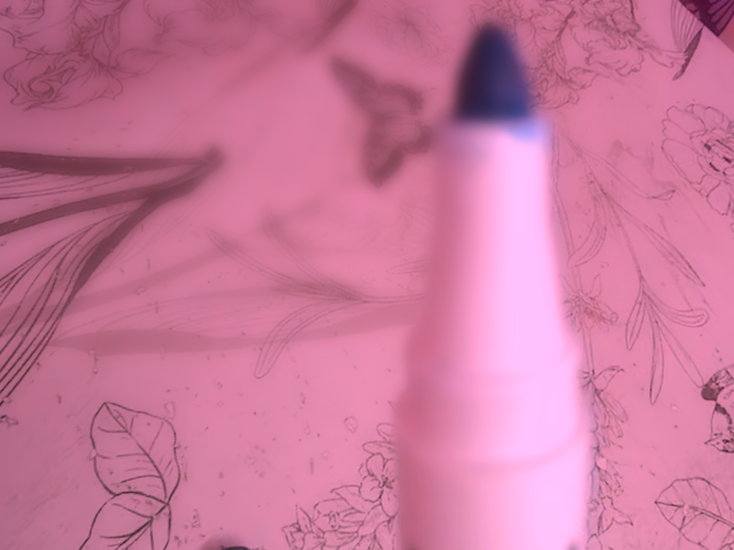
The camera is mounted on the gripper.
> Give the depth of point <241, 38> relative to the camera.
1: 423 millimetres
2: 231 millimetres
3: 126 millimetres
1
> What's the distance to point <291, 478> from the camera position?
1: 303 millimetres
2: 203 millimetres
1
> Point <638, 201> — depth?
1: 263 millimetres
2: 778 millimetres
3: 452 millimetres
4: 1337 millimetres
3
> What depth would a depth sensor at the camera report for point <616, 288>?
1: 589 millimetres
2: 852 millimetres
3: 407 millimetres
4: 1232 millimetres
3
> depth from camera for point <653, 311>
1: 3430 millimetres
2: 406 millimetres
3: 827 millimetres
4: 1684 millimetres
2
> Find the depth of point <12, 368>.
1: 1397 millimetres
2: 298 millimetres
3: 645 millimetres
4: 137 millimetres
2
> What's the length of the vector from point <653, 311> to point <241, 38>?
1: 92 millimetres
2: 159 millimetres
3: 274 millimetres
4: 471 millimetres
3
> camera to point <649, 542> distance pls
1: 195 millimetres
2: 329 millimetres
2
